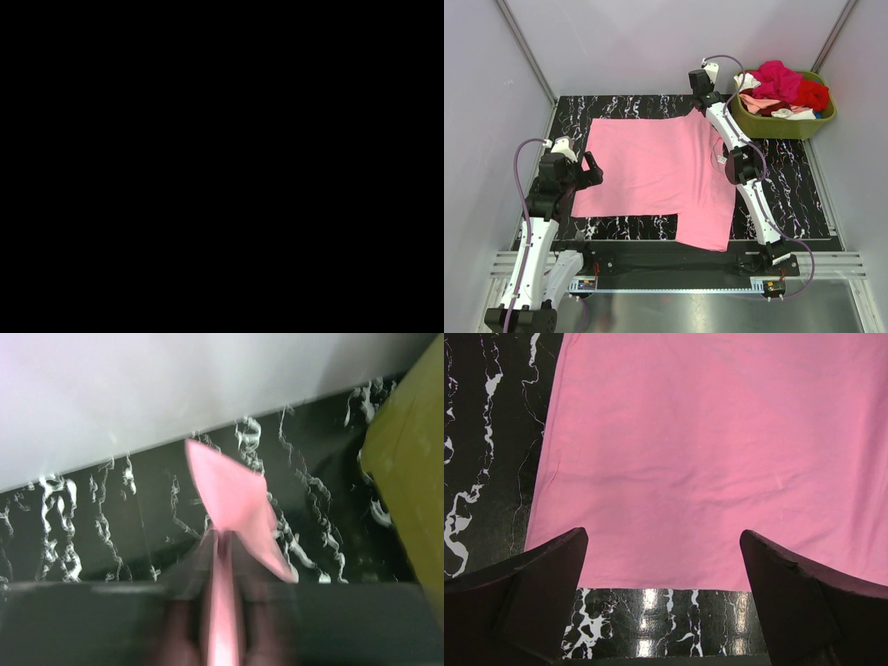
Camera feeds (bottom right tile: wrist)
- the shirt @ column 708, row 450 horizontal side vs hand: right
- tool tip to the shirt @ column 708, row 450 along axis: 0.20 meters
